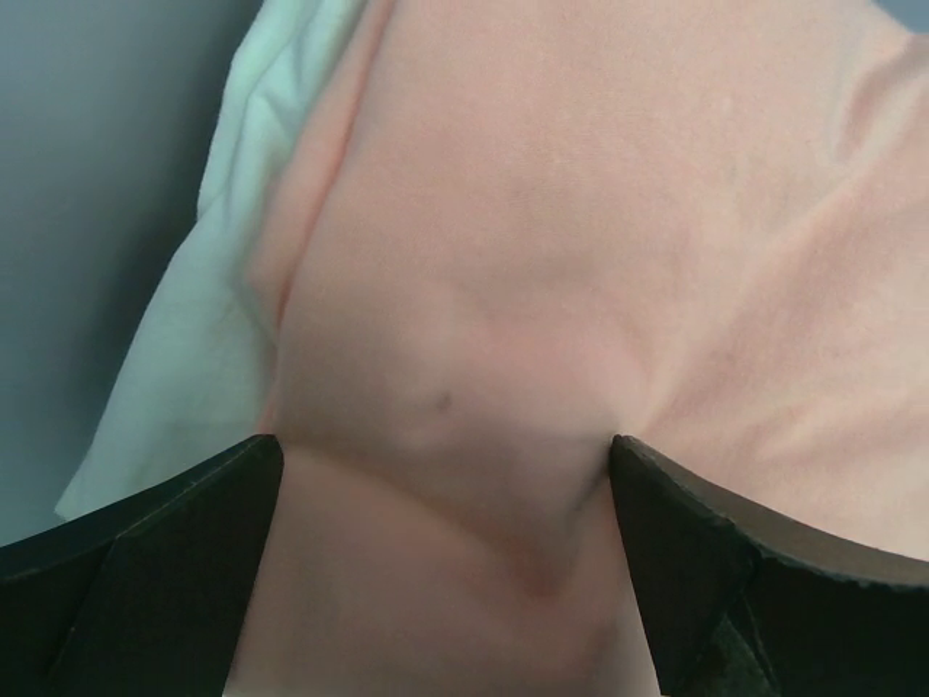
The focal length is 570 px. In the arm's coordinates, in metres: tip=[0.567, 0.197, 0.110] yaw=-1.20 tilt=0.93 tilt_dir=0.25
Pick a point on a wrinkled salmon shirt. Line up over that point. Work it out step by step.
Wrinkled salmon shirt: pixel (581, 218)
Going straight down, the gripper lands at: (442, 446)
Gap right in the picture ≈ 0.031 m
Gap up in the picture ≈ 0.057 m
Picture right, in the arm's axes = (cos(yaw), sin(yaw)) = (cos(-1.20), sin(-1.20)) = (0.362, -0.932)
Picture up, in the arm's axes = (-sin(yaw), cos(yaw)) = (0.932, 0.362)
Move = gap right × picture right + gap up × picture up = 0.031 × (0.362, -0.932) + 0.057 × (0.932, 0.362) = (0.064, -0.008) m
Goal = tip + move = (0.567, 0.197) + (0.064, -0.008) = (0.631, 0.189) m
Length of the move = √(0.064² + (-0.008)²) = 0.064 m
Lined up already (within 0.02 m)? 0.064 ≥ 0.02, so no
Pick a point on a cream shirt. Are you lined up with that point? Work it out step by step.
Cream shirt: pixel (189, 349)
Going straight down, the gripper lands at: (442, 446)
Gap right in the picture ≈ -0.059 m
Gap up in the picture ≈ 0.024 m
Picture right, in the arm's axes = (cos(yaw), sin(yaw)) = (cos(-1.20), sin(-1.20)) = (0.362, -0.932)
Picture up, in the arm's axes = (-sin(yaw), cos(yaw)) = (0.932, 0.362)
Move = gap right × picture right + gap up × picture up = -0.059 × (0.362, -0.932) + 0.024 × (0.932, 0.362) = (0.001, 0.064) m
Goal = tip + move = (0.567, 0.197) + (0.001, 0.064) = (0.568, 0.261) m
Length of the move = √(0.001² + 0.064²) = 0.064 m
Lined up (within 0.02 m)? 0.064 ≥ 0.02, so no
